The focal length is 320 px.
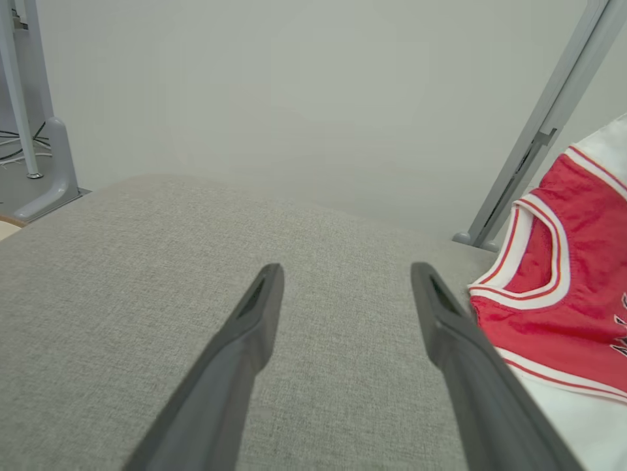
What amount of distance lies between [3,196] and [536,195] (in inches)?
49.78

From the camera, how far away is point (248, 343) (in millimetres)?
77

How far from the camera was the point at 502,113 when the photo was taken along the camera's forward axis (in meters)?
0.58

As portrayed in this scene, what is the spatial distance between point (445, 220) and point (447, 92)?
26.9 cm

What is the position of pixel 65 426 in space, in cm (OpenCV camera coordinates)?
(-11.5, 8.9, 15.3)

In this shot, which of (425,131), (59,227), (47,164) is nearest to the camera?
(59,227)

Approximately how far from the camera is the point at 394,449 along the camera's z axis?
159mm

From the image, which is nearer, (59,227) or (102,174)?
(59,227)

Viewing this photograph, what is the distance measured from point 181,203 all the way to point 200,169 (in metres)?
0.44

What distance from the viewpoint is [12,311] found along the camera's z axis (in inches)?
8.14

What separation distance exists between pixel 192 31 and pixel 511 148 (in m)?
0.65

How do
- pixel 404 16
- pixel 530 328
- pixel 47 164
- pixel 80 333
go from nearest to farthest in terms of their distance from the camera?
pixel 80 333
pixel 530 328
pixel 404 16
pixel 47 164

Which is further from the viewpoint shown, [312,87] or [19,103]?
[19,103]

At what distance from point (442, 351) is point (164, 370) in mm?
164

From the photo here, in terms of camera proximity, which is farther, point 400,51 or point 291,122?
point 291,122

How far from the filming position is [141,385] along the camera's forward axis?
174mm

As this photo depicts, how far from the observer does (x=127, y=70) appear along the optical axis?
2.257 feet

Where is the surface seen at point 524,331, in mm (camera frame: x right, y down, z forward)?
(176, 80, 241)

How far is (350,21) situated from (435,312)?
629mm

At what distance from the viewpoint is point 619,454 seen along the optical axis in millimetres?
157

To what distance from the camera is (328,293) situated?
0.26 meters

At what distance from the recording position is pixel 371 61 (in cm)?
58.8

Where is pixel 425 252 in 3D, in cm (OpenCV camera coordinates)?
(12.5, 2.0, 34.5)
